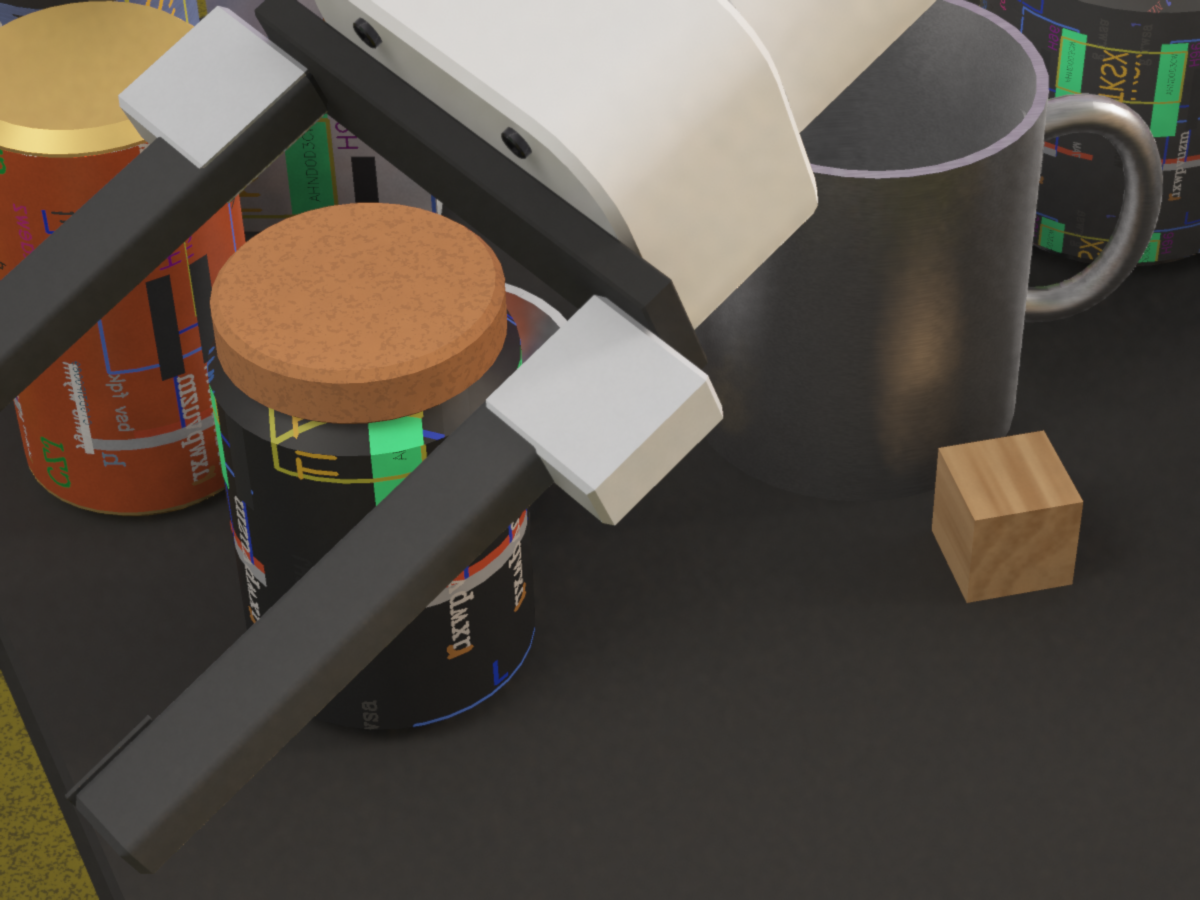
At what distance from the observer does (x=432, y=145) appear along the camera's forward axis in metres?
0.38

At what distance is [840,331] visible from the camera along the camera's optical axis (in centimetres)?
65.1

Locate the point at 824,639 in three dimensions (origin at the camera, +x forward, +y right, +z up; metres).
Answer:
(0.649, 0.056, -0.047)

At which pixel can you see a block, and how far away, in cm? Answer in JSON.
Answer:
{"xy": [1006, 516], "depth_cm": 64.1}

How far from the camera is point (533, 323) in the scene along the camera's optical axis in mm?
718

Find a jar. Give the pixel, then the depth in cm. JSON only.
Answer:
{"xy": [351, 415], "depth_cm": 56.1}

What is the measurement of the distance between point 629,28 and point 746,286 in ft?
0.98

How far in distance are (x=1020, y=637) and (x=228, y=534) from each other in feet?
0.68

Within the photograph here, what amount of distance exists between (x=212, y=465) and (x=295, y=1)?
0.29m

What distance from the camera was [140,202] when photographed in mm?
399

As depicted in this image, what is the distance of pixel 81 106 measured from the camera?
0.62m

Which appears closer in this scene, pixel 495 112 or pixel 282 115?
pixel 495 112

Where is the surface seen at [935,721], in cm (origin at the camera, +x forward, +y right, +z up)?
(62.7, 8.1, -6.5)

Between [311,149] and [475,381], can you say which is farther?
[311,149]

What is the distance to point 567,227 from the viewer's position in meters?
0.37

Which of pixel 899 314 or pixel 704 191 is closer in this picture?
pixel 704 191

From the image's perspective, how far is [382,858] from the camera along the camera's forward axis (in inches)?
23.54

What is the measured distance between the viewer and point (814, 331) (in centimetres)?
65.3

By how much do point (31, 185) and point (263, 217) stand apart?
16.8 cm
